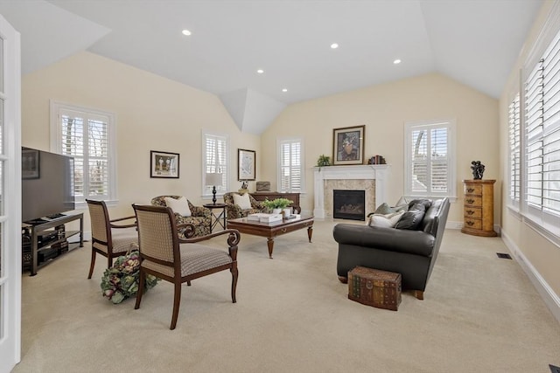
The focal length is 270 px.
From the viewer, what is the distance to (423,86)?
20.8 ft

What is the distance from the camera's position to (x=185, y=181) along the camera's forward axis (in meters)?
6.50

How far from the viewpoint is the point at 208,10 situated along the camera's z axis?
3.74 meters

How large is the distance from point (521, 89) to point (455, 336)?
133 inches

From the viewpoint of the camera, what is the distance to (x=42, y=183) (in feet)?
11.9

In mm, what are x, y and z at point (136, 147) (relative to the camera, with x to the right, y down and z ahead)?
(-2976, -814, 5578)

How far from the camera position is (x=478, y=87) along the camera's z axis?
561cm

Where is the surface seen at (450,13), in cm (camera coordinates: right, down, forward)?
(225, -229, 356)

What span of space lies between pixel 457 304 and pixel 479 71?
14.6ft

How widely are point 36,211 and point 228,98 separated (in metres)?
4.94

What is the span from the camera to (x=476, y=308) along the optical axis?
2336 mm

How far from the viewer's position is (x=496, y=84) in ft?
16.2

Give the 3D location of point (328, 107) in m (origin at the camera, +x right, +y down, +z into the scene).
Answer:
(1.39, -2.27, 7.71)

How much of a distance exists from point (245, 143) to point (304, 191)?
2323mm

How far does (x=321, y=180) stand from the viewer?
7766mm

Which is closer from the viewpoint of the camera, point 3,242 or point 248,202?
point 3,242

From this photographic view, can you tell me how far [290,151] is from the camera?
8.35 metres

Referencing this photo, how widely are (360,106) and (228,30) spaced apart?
4.17 metres

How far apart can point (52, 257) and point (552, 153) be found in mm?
5880

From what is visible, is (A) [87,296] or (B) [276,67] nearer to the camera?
(A) [87,296]

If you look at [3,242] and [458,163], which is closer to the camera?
[3,242]

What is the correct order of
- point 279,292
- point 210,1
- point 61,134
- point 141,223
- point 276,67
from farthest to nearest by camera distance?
point 276,67 > point 61,134 > point 210,1 > point 279,292 > point 141,223

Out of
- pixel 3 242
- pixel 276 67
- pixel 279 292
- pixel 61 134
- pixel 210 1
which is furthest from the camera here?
pixel 276 67
